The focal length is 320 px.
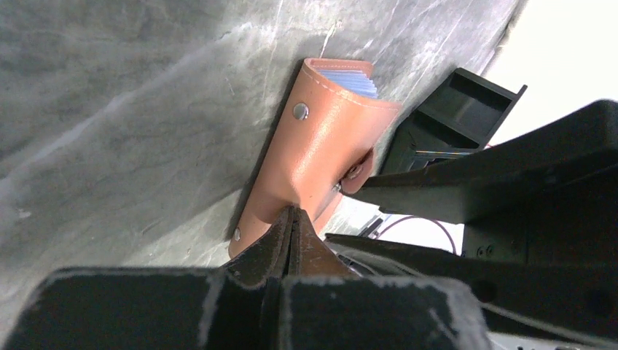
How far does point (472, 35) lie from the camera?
0.345 m

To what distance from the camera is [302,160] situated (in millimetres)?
139

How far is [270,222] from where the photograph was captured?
15.6cm

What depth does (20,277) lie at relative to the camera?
0.281ft

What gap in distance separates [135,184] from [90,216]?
0.050ft

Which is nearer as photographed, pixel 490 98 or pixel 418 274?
pixel 418 274

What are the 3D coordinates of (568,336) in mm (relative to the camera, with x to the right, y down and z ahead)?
(80, 49, 95)

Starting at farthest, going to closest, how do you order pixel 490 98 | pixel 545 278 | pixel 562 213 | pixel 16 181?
pixel 490 98 > pixel 562 213 > pixel 545 278 > pixel 16 181

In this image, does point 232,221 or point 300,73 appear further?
point 232,221

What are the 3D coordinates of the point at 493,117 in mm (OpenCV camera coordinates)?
(202, -64, 339)

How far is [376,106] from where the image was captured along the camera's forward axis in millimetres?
142

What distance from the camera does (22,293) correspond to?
89 millimetres

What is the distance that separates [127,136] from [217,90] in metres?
0.031

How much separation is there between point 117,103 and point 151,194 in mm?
37

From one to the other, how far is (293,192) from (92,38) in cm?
9.7

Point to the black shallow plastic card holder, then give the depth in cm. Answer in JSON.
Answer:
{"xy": [466, 109], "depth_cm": 34.5}

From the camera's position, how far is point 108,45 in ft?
0.226

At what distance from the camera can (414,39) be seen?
21.2 cm
